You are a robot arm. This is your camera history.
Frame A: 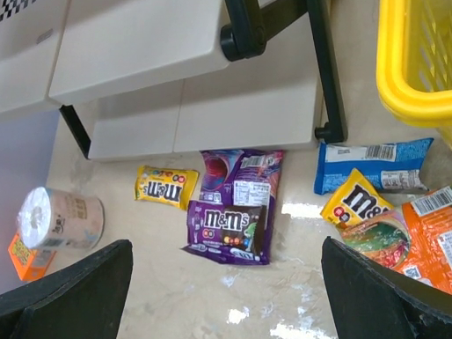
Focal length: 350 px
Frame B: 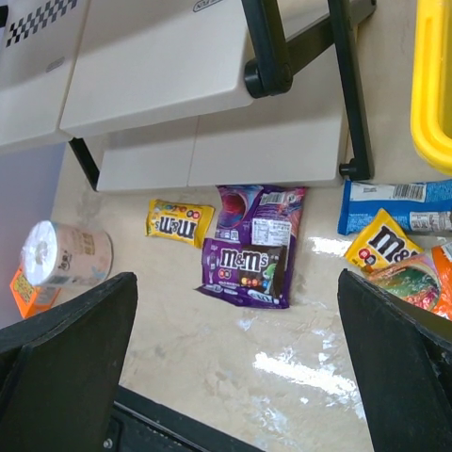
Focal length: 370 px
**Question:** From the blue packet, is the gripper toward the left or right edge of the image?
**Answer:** left

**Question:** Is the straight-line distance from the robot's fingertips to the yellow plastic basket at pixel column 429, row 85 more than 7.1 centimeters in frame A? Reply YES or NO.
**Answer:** YES

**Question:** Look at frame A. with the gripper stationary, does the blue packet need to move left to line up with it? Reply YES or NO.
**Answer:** YES

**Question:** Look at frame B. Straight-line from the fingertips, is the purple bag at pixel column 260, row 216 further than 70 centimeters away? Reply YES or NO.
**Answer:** NO

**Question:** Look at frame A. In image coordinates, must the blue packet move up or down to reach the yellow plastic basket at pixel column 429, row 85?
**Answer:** up

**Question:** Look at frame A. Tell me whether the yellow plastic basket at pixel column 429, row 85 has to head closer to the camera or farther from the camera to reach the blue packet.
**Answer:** farther

